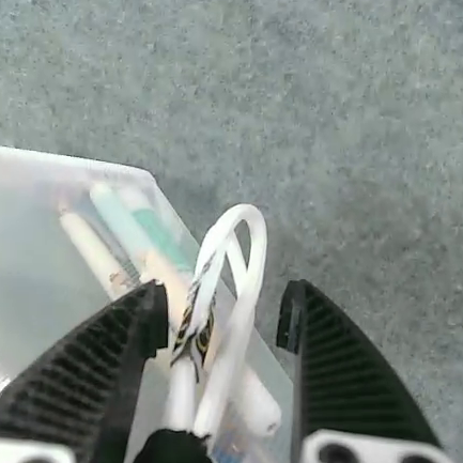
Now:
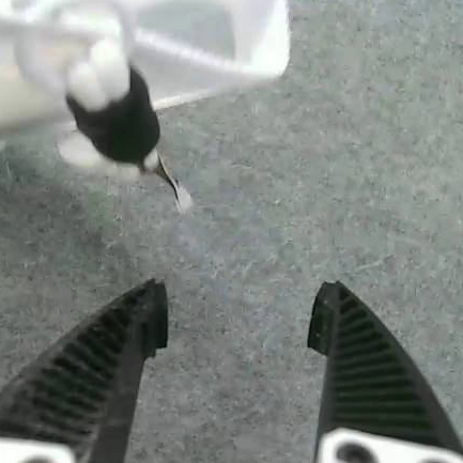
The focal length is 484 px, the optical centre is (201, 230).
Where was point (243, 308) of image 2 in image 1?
[369, 285]
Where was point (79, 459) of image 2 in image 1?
on the gripper
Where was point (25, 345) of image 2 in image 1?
hidden
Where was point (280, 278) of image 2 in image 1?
[419, 256]
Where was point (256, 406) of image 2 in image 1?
hidden
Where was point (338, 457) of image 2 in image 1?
on the gripper
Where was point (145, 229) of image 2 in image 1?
[266, 187]
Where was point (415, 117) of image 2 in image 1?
out of view
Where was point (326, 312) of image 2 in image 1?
on the gripper
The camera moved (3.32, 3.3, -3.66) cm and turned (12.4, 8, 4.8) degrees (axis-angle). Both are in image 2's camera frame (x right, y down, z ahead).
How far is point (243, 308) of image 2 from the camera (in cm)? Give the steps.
In image 1: (369, 285)
Lens distortion: small
Without the rotation = (369, 285) rotated by (-12.4, -8, -4.8) degrees = (310, 379)
Parallax in y = 379 − 308 = 71 px
Pixels from centre = 379 − 230 = 149 px
Depth = (focal length × move down − pixels from centre × move ahead) / parallax = (484 × 3.3 − 149 × (-3.66)) / 71 = (1597.2 − (-545.34)) / 71 = 2142.54 / 71 = 30.2 cm
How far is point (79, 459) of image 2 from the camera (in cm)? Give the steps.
In image 1: it moves with the camera, so can't triangulate
Depth by eye ≈ 7.7 cm
